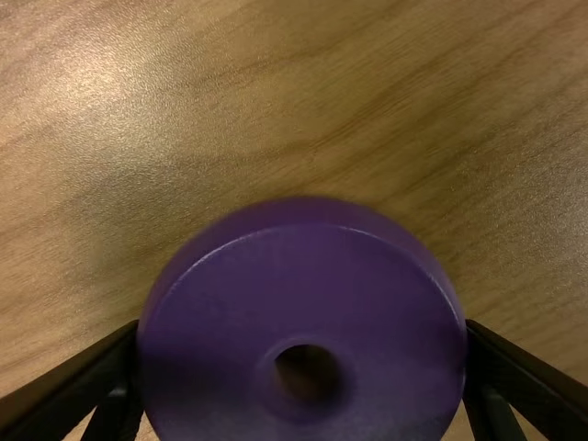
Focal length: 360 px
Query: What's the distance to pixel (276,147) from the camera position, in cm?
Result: 8.4
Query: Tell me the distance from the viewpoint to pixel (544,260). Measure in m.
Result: 0.095
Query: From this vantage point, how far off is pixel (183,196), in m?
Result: 0.086
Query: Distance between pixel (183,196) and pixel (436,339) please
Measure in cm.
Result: 6.6
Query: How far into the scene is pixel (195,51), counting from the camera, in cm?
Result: 7.9
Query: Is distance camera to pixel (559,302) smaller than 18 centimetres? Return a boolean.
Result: True
